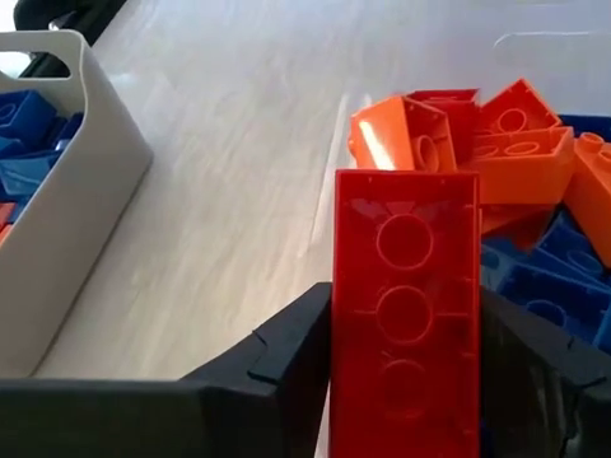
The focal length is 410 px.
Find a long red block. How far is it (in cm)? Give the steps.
Pixel: (406, 305)
Opposite edges: (331, 313), (477, 313)
Size in pixels = 477 - 331 = 146 px
Real size ≈ 3.1 cm
Depth = focal length * real size / size in pixels = 410 * 3.1 / 146 = 8.7 cm
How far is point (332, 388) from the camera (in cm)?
9.0
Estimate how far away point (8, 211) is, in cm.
23.0
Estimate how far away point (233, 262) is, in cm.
23.3
